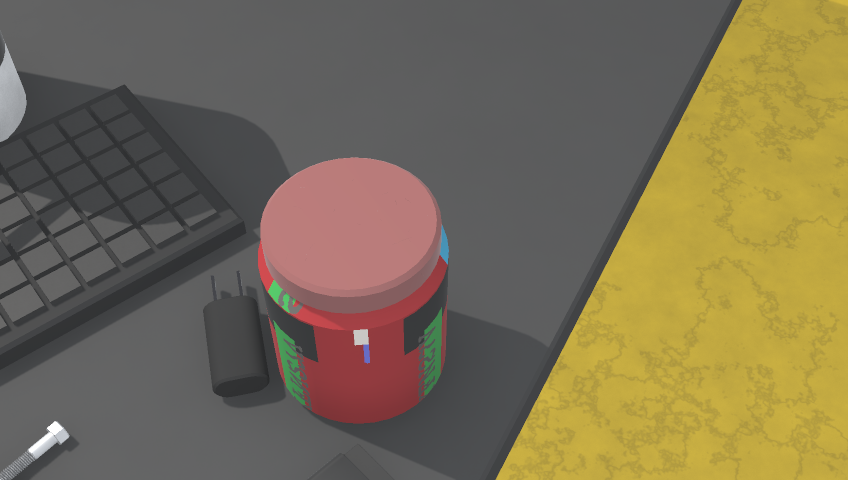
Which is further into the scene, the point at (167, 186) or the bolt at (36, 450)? The point at (167, 186)
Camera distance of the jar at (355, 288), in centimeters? 39.9 centimeters
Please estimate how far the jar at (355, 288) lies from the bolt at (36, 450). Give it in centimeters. 17.3 centimeters
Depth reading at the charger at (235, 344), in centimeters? 48.4 centimeters
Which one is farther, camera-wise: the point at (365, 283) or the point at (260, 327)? The point at (260, 327)
